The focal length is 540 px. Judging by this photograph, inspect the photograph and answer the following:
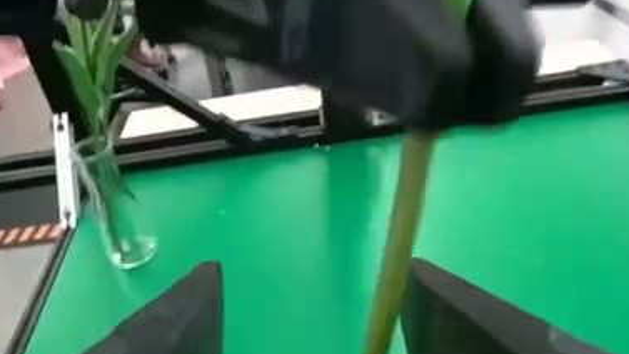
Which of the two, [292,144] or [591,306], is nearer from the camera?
[591,306]

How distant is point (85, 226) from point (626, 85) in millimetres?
747

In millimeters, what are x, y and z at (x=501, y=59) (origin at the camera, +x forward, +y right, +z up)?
(74, 24, 15)

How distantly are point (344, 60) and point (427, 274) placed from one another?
4.1 cm

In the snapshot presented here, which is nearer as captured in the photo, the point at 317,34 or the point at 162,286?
the point at 317,34

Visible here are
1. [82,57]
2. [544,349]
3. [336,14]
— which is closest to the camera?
[544,349]

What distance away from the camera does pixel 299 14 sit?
0.347ft

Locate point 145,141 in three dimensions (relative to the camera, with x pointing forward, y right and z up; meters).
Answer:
(0.815, -0.262, 0.056)

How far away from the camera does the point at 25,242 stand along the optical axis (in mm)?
2224

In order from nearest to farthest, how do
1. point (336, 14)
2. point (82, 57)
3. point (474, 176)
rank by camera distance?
point (336, 14)
point (82, 57)
point (474, 176)

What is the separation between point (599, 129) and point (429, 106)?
733 mm

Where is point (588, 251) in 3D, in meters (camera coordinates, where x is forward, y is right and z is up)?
(0.557, 0.265, -0.073)

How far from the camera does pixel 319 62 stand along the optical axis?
0.104 meters

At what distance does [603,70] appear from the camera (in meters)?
0.818

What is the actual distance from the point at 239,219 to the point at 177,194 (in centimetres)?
11.5

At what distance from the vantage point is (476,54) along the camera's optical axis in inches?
3.04

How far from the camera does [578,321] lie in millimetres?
490

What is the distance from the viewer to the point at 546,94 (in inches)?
31.16

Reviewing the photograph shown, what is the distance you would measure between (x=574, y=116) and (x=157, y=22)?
0.741 m

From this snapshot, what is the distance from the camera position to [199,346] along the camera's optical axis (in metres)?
0.086

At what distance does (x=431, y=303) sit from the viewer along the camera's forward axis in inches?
3.58

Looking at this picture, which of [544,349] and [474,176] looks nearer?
[544,349]

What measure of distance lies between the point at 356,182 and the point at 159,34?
1.894 feet
